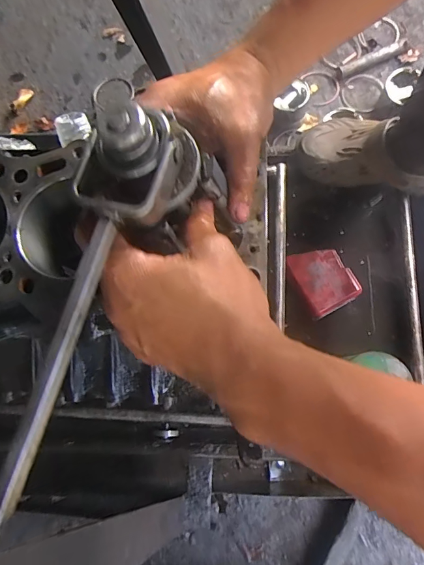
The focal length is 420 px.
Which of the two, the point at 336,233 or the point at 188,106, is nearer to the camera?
the point at 188,106

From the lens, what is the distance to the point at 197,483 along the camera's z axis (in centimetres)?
66.0

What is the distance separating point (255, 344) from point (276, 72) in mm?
202

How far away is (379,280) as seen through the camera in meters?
0.84

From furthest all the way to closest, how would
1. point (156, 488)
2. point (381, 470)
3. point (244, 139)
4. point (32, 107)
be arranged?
point (32, 107) → point (156, 488) → point (244, 139) → point (381, 470)

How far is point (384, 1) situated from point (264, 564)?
33.50 inches

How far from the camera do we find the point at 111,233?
0.741ft

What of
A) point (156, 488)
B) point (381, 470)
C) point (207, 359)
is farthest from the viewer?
point (156, 488)

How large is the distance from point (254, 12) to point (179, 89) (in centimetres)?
96.7

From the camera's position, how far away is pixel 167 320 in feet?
0.70

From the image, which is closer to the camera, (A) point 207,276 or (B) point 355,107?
(A) point 207,276

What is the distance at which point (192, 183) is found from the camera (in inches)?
9.84

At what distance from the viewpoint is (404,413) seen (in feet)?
0.57

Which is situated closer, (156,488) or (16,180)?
(16,180)

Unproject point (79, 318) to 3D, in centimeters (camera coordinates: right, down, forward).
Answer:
(-6.7, 1.8, 21.7)

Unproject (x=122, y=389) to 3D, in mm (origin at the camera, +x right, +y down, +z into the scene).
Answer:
(-111, 133, 530)

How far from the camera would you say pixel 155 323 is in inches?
8.54

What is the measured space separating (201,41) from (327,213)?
560mm

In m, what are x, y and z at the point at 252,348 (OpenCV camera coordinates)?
(0.019, 0.031, 0.199)

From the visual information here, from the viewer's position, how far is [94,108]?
0.99 metres

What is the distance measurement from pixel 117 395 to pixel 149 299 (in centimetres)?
34.6

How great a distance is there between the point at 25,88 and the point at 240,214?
38.32 inches

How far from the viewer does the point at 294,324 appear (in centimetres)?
84.3
